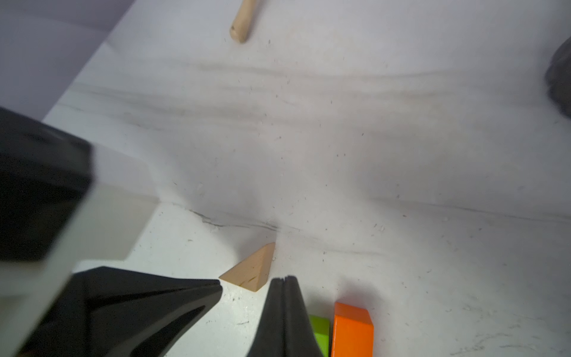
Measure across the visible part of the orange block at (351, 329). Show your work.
Real size: about 3.0 cm
Opposite edges: (333, 329), (373, 331)
Size in pixels = sqrt((373 - 333)^2 + (331 - 329)^2) = 40 px
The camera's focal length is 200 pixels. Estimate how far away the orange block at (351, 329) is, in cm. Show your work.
Distance = focal length * real size / size in pixels = 200 * 3.0 / 40 = 15.0 cm
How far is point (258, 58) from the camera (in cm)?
26.8
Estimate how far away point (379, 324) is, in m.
0.176
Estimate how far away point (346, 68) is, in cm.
23.3
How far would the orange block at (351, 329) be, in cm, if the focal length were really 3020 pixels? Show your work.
Distance = focal length * real size / size in pixels = 3020 * 3.0 / 40 = 226.5 cm
